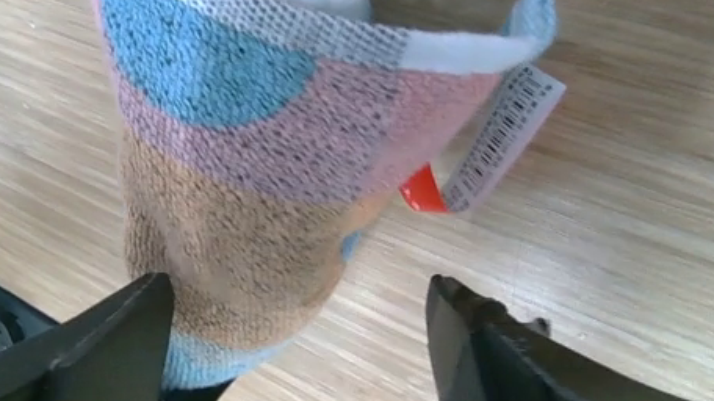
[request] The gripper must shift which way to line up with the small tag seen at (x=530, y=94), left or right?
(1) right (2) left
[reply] (1)
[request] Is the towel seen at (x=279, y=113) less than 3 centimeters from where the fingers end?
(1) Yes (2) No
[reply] (2)
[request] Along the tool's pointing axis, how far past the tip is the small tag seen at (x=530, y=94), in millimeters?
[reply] 14 millimeters
